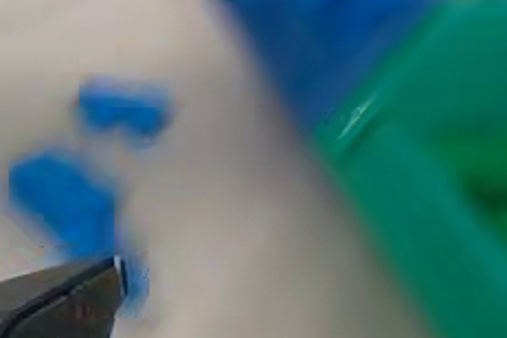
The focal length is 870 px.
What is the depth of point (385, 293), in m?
0.268
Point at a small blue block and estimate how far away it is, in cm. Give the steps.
Position in the image: (124, 108)
Edge pixels: (77, 103), (170, 117)
Size in pixels = √((170 − 77)² + (117 − 103)²) = 94 px
Actual size ≈ 3.3 cm
Distance from the camera = focal length × actual size / size in pixels = 870 × 3.3 / 94 = 30.5 cm
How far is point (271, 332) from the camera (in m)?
0.250
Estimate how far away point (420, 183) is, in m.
0.251
